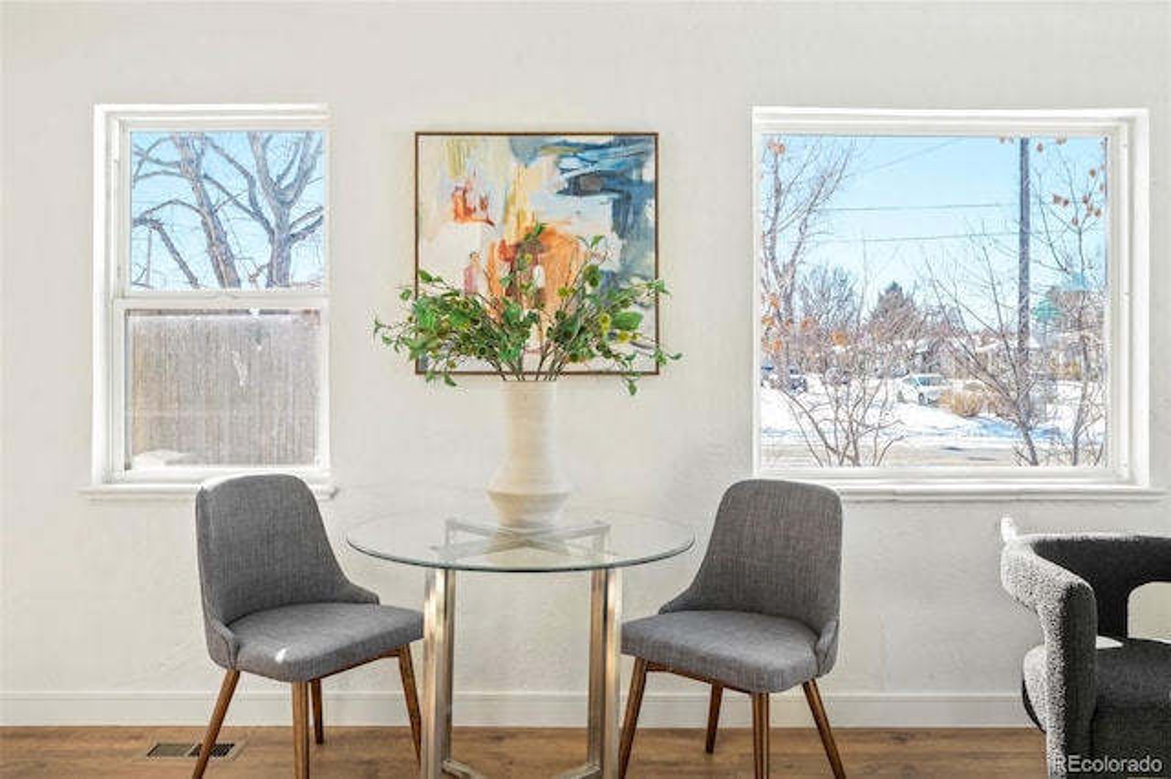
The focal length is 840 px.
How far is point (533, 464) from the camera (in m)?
2.23
